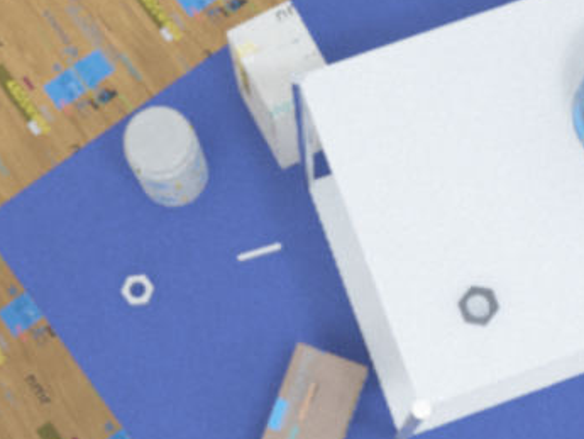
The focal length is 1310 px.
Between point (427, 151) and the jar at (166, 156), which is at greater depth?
the jar at (166, 156)

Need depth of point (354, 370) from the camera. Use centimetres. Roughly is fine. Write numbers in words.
one hundred seventeen centimetres

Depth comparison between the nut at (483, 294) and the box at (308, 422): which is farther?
the box

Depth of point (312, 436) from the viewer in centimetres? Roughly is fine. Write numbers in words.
one hundred sixteen centimetres

